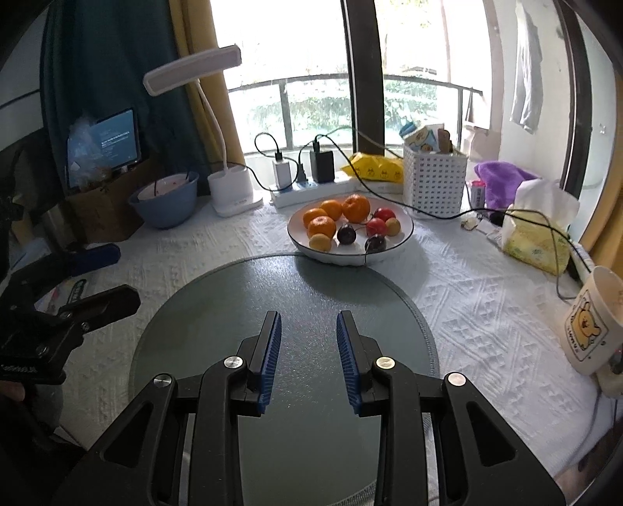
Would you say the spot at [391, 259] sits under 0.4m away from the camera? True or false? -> true
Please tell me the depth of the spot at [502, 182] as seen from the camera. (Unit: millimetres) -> 335mm
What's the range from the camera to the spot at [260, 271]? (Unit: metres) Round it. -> 0.30m
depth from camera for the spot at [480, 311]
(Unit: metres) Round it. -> 0.21m
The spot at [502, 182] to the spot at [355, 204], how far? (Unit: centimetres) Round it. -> 31cm
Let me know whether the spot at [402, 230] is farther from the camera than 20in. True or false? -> false
